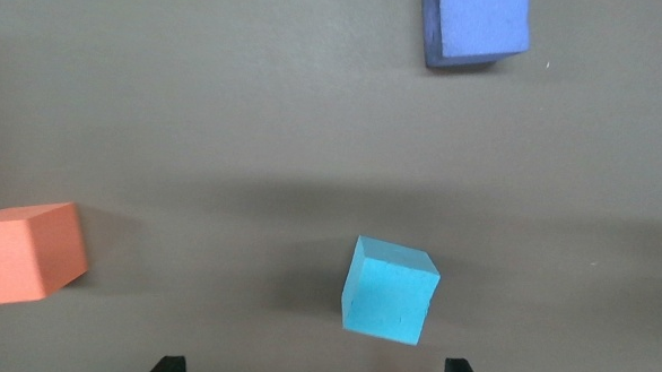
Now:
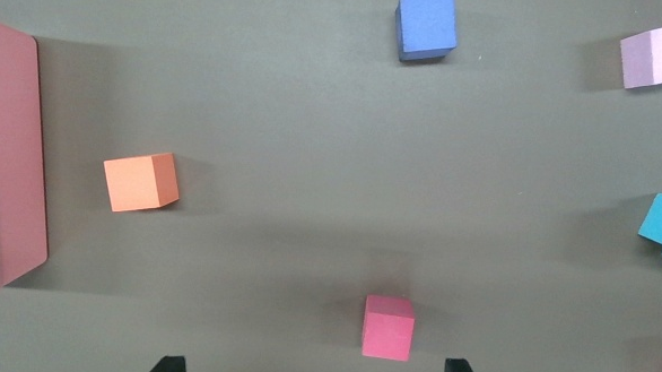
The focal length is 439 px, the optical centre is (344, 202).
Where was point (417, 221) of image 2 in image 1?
[445, 302]
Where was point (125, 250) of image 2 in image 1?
[7, 345]
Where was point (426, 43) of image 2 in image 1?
[480, 42]
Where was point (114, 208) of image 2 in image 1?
out of view
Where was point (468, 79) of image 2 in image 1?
[528, 97]
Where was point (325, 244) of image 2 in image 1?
[310, 336]
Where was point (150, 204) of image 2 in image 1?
[28, 295]
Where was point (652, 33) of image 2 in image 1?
out of view
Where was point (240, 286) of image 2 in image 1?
out of view
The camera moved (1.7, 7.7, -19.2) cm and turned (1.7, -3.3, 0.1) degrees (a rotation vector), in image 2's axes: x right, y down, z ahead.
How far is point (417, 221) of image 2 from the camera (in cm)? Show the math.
In image 1: (445, 302)
Lens distortion: small
Corrected for the turn = (445, 302) rotated by (-1.7, 3.3, -0.1) degrees = (473, 317)
Parallax in y = 317 - 221 = 96 px
Pixels from centre = 317 - 202 = 115 px
Depth = (focal length × move down - pixels from centre × move ahead) / parallax = (439 × 7.7 - 115 × (-19.2)) / 96 = (3380.3 - (-2208)) / 96 = 5588.3 / 96 = 58.2 cm
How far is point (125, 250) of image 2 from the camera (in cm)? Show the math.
In image 1: (7, 345)
Lens distortion: small
Corrected for the turn = (7, 345) rotated by (-1.7, 3.3, -0.1) degrees = (43, 354)
Parallax in y = 354 - 250 = 104 px
Pixels from centre = 354 - 202 = 152 px
Depth = (focal length × move down - pixels from centre × move ahead) / parallax = (439 × 7.7 - 152 × (-19.2)) / 104 = (3380.3 - (-2918.4)) / 104 = 6298.7 / 104 = 60.6 cm
